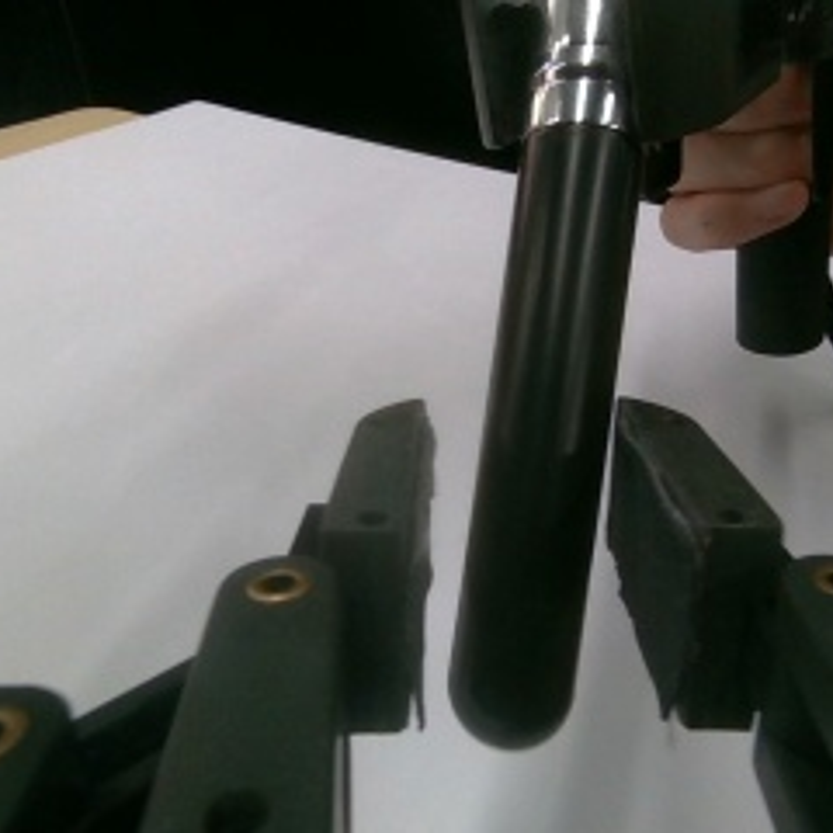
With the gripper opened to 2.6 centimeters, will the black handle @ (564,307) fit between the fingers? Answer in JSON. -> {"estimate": true}
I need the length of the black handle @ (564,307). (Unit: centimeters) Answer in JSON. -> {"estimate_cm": 8.2}
